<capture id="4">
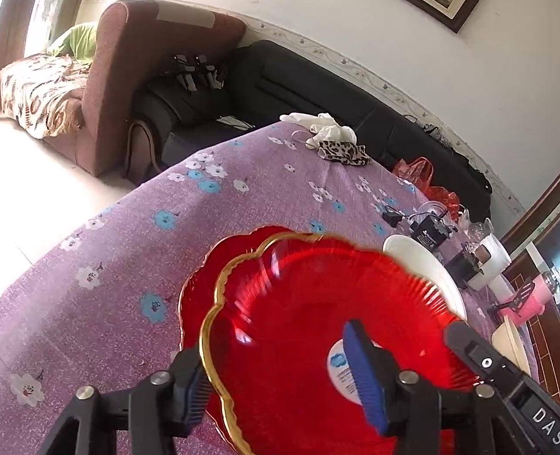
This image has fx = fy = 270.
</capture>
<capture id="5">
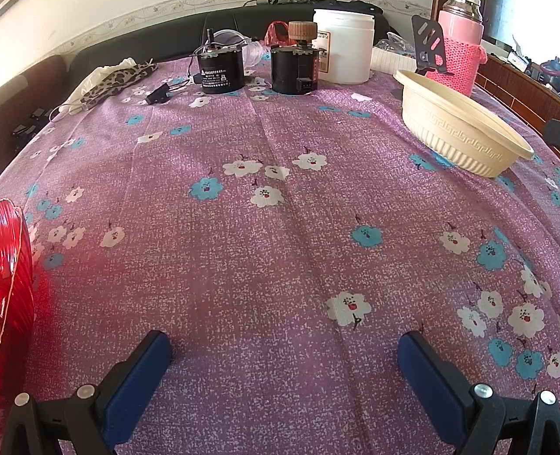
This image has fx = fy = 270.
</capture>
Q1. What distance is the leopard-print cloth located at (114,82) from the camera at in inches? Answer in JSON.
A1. {"result_in": 14.6}

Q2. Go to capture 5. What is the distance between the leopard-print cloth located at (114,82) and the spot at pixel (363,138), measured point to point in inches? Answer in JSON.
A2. {"result_in": 17.7}

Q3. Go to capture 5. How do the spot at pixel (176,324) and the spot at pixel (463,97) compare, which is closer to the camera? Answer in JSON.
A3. {"result": "spot at pixel (176,324)"}

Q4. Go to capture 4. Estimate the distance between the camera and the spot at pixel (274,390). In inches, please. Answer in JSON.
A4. {"result_in": 4.0}

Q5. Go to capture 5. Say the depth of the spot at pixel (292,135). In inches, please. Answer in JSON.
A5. {"result_in": 8.5}

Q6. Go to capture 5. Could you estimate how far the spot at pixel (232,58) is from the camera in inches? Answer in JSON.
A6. {"result_in": 11.0}

